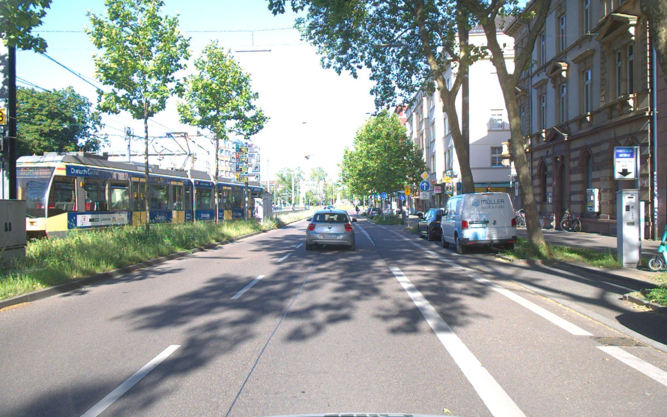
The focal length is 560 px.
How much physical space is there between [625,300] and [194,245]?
532 inches

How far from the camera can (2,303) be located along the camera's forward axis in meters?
8.15

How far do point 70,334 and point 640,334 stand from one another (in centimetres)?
691

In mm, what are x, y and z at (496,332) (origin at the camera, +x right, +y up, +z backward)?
(1960, -1508, -6956)

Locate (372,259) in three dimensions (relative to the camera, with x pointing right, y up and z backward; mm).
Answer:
(1007, -1517, -16591)

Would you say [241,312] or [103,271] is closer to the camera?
[241,312]

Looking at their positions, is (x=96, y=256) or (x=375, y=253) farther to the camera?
(x=375, y=253)

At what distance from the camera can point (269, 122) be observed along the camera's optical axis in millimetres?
28585

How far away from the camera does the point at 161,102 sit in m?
19.1

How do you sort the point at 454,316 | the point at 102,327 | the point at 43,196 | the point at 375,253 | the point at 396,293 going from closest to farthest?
the point at 102,327 < the point at 454,316 < the point at 396,293 < the point at 375,253 < the point at 43,196

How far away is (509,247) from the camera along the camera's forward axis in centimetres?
1789

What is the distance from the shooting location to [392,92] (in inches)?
1200

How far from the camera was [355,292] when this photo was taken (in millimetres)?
10162

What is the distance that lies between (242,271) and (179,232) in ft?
26.8

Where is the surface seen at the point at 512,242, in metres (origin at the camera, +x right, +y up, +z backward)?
(5.77, -1.18, -18.70)

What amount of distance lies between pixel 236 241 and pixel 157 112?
658 centimetres

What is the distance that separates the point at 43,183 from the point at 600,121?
23689mm

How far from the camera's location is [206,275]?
12.4m

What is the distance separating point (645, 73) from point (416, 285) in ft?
54.7

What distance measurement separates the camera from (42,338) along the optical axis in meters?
6.41

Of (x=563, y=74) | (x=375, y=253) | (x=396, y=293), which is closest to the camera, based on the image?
(x=396, y=293)

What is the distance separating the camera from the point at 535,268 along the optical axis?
13900mm

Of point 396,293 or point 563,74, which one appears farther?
point 563,74
